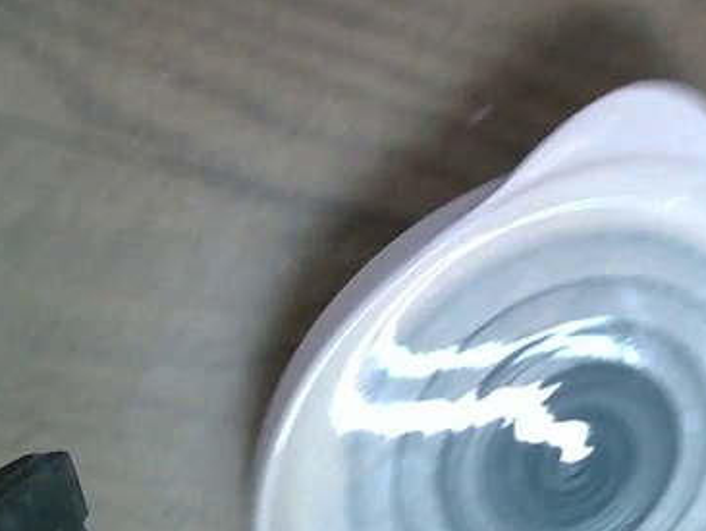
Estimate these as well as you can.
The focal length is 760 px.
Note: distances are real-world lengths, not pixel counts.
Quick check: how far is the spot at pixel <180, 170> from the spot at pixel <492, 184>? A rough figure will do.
0.08 m

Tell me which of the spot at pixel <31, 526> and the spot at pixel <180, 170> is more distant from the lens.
The spot at pixel <180, 170>

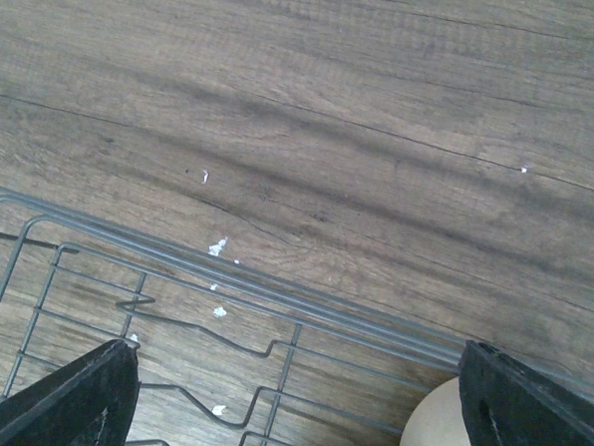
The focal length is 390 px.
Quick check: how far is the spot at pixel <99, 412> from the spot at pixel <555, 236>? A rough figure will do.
0.30 m

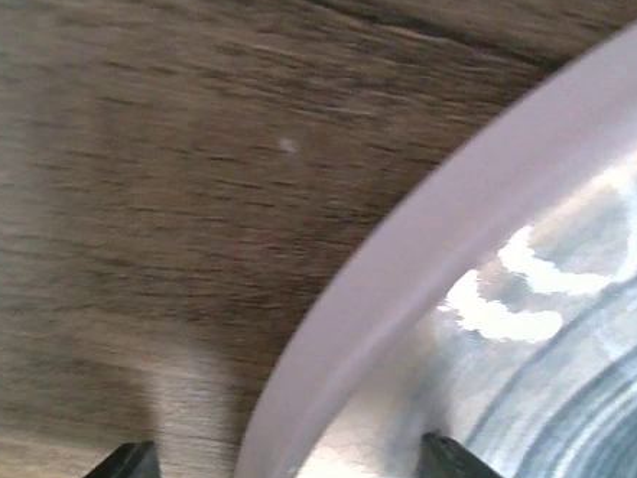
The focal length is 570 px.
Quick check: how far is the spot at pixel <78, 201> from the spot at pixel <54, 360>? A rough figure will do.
0.03 m

